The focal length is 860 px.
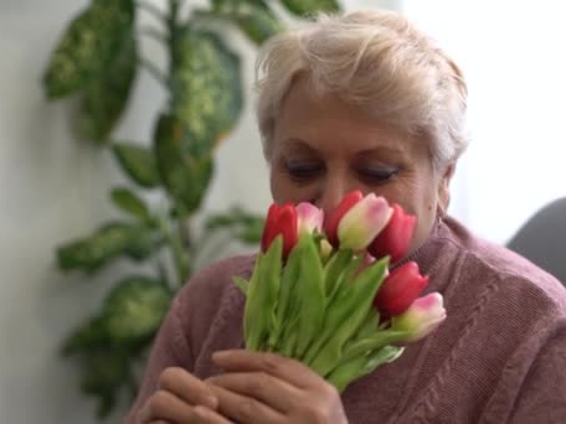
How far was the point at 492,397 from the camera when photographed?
0.95 meters

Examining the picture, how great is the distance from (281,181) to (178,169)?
4.07 ft

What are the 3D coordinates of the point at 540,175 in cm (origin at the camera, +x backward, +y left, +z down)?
(-198, -59, -8)

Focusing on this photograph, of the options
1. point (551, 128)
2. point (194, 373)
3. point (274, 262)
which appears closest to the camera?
point (274, 262)

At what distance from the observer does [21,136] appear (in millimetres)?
2199

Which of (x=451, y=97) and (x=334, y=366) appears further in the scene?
(x=451, y=97)

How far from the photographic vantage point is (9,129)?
217 cm

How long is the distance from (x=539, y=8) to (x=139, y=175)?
3.43 feet

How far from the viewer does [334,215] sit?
0.71 meters

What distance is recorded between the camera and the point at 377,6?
255 cm

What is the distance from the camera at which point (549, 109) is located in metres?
1.94

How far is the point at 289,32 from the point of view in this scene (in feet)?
3.43

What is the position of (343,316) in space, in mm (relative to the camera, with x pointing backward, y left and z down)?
(-736, -51, 89)

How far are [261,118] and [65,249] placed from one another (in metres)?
1.27

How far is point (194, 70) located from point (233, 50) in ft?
1.03

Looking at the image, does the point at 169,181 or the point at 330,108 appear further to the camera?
the point at 169,181

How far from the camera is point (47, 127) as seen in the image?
7.36 ft

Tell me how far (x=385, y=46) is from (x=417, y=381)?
380mm

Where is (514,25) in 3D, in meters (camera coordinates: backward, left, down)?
(-2.01, -0.54, -0.43)

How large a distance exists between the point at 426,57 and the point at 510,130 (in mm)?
1112

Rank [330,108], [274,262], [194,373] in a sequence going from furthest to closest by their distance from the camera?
[194,373] → [330,108] → [274,262]

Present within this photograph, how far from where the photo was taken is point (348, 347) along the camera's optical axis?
29.7 inches

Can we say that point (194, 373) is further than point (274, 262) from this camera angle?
Yes
